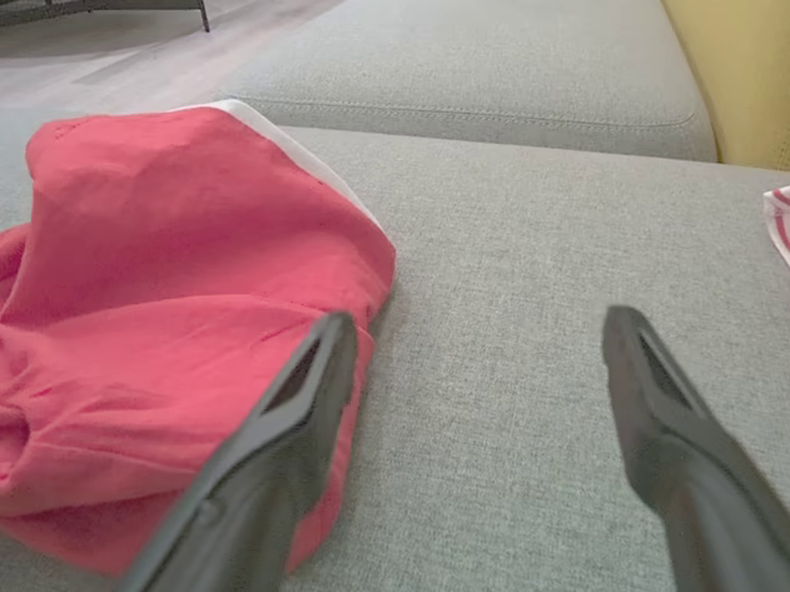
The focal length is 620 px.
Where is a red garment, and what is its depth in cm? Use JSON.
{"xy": [33, 383], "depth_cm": 16.4}
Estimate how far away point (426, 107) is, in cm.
62.2
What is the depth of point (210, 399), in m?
0.170
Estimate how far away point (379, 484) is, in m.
0.198
